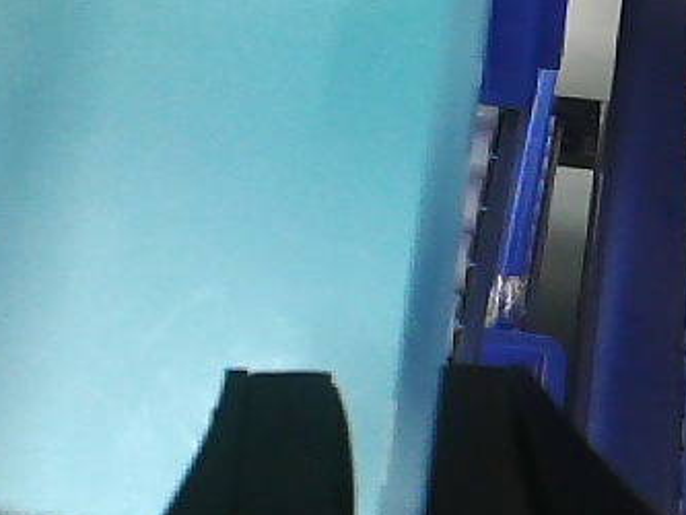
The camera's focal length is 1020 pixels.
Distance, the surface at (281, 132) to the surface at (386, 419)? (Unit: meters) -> roughly 0.065 meters
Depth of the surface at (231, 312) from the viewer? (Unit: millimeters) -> roughly 215 millimeters
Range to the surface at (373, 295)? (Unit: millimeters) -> roughly 223 millimeters
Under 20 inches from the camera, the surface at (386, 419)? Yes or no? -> yes
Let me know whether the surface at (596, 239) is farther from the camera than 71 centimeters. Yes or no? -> no
